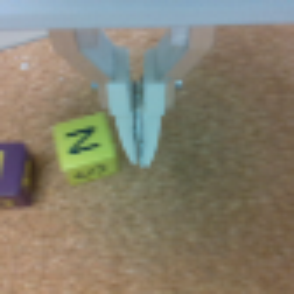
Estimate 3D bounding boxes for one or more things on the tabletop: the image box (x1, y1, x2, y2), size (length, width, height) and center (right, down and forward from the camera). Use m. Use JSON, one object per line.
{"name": "yellow-green letter cube", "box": [52, 112, 119, 186], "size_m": [0.040, 0.035, 0.034], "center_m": [-0.040, 0.003, 0.258]}

